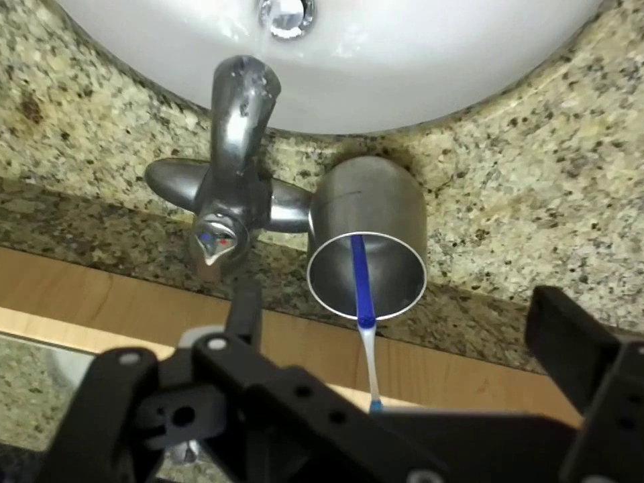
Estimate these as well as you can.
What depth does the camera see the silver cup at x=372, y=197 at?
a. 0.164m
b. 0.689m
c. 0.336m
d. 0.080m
c
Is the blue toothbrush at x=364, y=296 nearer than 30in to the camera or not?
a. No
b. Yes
b
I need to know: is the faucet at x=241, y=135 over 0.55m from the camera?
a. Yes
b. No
b
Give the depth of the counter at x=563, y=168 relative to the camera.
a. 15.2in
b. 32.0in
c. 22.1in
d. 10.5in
a
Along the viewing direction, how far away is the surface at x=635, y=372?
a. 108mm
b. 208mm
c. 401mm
a
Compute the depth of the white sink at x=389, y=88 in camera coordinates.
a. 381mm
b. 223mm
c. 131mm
a
